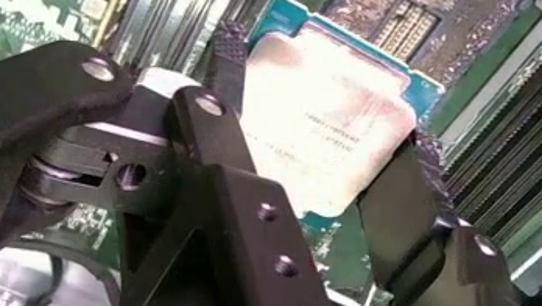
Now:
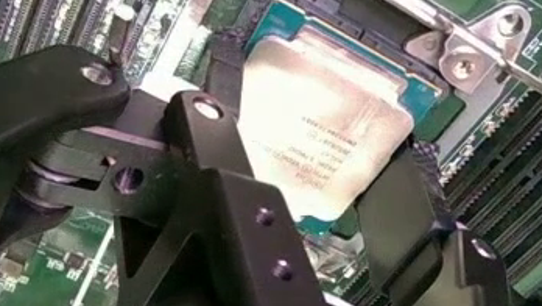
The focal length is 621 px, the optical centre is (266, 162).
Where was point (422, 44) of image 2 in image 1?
out of view
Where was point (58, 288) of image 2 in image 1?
hidden
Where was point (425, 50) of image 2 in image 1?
out of view
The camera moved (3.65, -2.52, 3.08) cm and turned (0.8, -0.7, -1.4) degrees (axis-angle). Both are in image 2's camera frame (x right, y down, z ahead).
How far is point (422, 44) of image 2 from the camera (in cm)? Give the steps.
Same point in image 1: out of view, so can't triangulate
Depth by eye: about 14.2 cm
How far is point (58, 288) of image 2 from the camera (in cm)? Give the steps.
Same point in image 1: hidden, so can't triangulate
Depth by eye: about 19.9 cm
